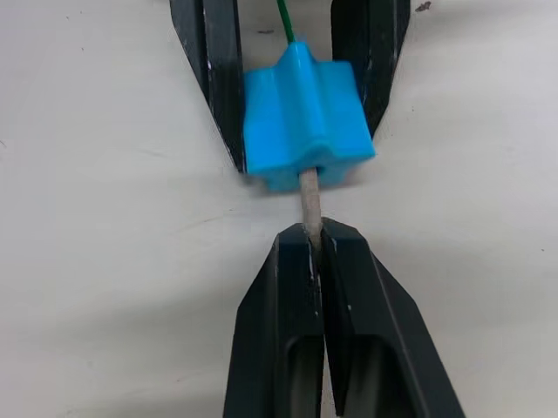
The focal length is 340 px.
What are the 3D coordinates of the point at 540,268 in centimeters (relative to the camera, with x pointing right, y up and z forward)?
(7.9, -1.9, 10.1)

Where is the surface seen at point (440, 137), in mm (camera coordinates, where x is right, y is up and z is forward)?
(53, 23, 111)

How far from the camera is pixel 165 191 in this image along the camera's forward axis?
4.01 inches

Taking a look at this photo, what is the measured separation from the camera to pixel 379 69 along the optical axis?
0.305ft

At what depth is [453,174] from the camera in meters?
0.108

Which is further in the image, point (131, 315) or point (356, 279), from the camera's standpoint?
point (131, 315)

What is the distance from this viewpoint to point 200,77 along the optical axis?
0.089 m

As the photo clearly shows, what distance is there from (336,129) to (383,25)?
0.100 ft

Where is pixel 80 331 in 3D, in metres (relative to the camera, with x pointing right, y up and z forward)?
(-0.053, -0.033, 0.090)

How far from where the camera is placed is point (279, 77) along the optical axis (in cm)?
9.4

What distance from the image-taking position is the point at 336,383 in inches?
2.68

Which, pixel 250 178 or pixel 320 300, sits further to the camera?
pixel 250 178

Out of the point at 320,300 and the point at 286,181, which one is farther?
the point at 286,181

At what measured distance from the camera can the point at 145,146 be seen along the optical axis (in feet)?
0.345

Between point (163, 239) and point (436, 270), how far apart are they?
7.9 cm

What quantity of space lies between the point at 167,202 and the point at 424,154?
0.081 meters

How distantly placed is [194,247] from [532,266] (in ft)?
0.330

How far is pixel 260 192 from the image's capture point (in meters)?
0.103

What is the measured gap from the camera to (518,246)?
103 mm

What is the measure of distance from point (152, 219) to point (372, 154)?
65 mm

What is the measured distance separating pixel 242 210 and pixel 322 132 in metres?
0.034
